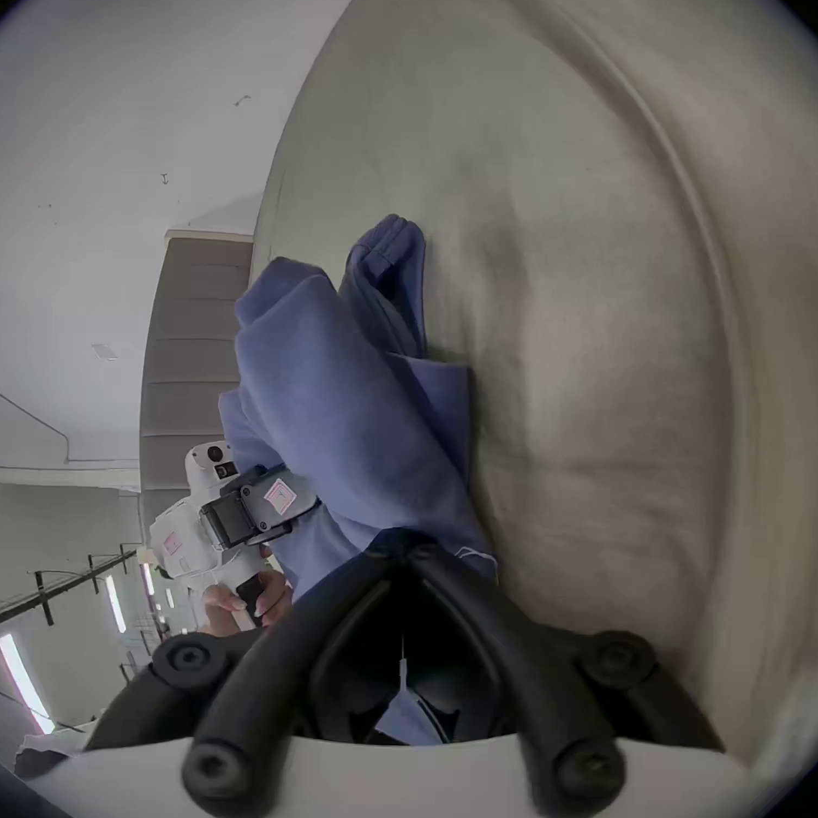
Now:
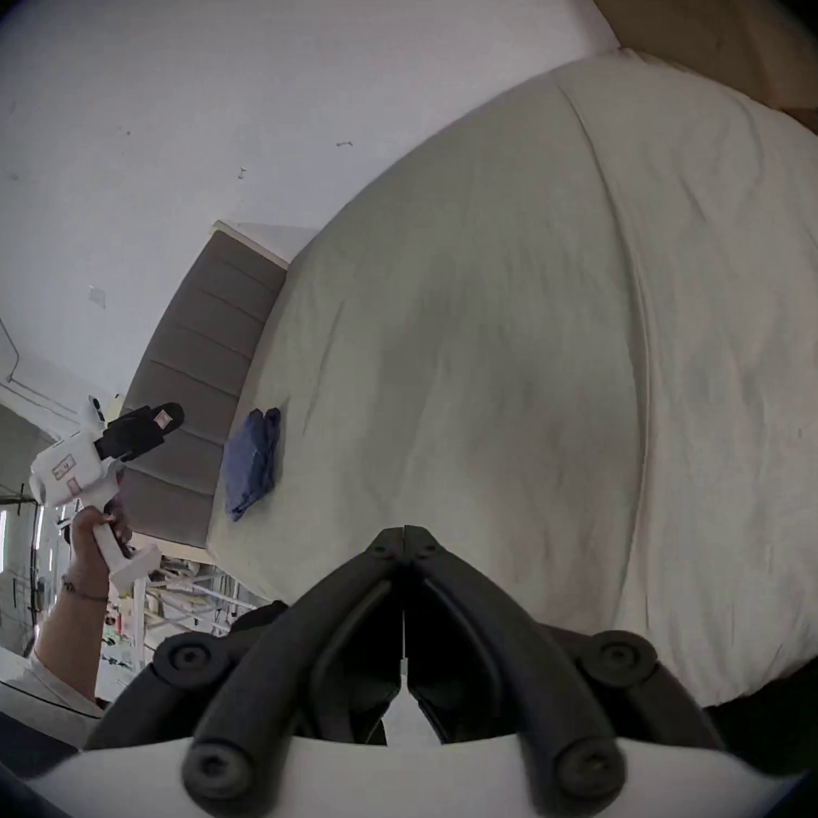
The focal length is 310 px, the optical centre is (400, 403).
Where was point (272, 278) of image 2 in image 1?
[240, 255]
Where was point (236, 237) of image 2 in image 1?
[191, 235]
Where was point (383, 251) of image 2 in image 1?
[291, 169]
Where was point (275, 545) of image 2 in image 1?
hidden
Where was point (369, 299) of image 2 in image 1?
[286, 222]
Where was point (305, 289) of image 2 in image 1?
[260, 249]
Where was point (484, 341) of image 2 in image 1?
[356, 180]
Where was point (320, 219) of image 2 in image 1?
[260, 179]
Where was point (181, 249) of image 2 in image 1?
[153, 272]
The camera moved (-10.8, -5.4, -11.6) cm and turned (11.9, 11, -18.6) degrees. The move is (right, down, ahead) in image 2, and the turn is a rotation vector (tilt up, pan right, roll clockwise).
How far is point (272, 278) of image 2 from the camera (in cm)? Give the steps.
Same point in image 1: (240, 255)
Lens distortion: too large to triangulate
Depth ~ 114.3 cm
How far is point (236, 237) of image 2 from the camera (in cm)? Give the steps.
Same point in image 1: (191, 235)
Lens distortion: too large to triangulate
Depth ~ 105.7 cm
